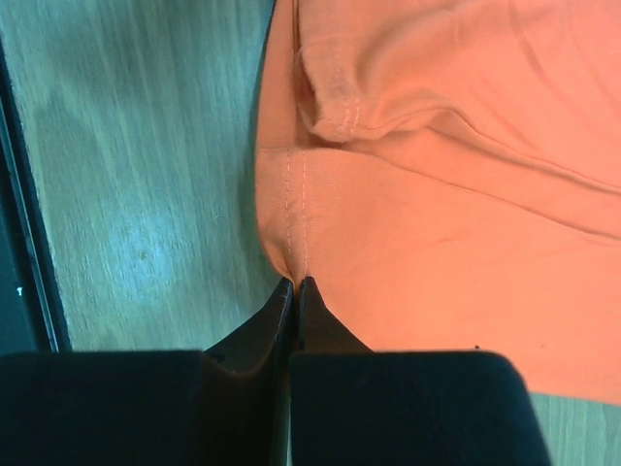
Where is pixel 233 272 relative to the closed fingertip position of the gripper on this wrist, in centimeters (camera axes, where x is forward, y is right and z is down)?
(3.6, -3.3, -0.2)

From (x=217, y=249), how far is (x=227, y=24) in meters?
0.099

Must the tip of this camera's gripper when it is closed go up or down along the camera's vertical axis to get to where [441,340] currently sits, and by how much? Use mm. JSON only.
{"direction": "down", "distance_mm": 40}

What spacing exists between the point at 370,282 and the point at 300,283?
68 mm

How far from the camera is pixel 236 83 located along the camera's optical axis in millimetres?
167

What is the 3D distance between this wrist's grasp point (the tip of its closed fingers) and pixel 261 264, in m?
0.044

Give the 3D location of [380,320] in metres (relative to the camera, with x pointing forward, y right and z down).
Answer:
(0.202, 0.036, 0.045)

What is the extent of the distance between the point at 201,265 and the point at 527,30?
194mm

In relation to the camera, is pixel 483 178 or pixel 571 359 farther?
pixel 571 359

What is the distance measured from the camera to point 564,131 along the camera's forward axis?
0.663ft

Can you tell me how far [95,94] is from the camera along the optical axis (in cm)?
15.7

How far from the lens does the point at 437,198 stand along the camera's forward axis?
0.633 ft

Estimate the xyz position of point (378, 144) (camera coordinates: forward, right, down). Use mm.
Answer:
(180, 31, -43)

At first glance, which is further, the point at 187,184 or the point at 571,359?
the point at 571,359

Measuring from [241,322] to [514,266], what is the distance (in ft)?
0.508

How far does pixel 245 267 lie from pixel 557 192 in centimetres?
17.7

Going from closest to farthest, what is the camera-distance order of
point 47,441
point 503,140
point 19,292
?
1. point 47,441
2. point 19,292
3. point 503,140

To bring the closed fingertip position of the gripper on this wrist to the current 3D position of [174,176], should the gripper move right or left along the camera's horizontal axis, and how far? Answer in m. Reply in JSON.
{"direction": "left", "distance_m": 0.056}

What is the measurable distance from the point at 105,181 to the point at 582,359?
29.7cm

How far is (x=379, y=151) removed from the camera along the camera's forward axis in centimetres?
18.1

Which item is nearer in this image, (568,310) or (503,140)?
(503,140)

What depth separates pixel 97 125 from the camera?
0.160 meters

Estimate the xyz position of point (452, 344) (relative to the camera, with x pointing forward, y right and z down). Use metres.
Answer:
(0.216, 0.079, 0.062)

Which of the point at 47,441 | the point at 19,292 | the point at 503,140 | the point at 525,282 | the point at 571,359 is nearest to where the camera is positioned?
the point at 47,441

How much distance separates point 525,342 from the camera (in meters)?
0.231

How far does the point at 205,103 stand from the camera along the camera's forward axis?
167mm

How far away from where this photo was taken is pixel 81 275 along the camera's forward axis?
0.171 metres
